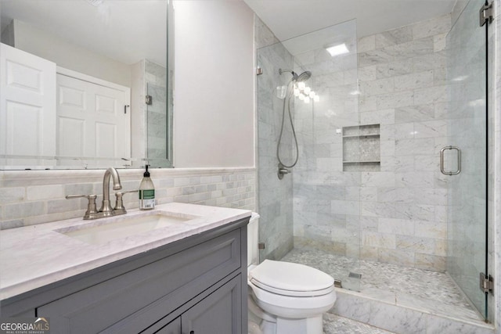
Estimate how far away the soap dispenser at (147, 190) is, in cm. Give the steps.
Edges: (145, 164), (147, 210)
Physical size ≈ 20.7 cm
Size in pixels = √((147 − 145)² + (210 − 164)²) = 46 px
Focal length ≈ 230 px
Distance from the camera = focal length × physical size / size in pixels = 230 × 20.7 / 46 = 103.5 cm
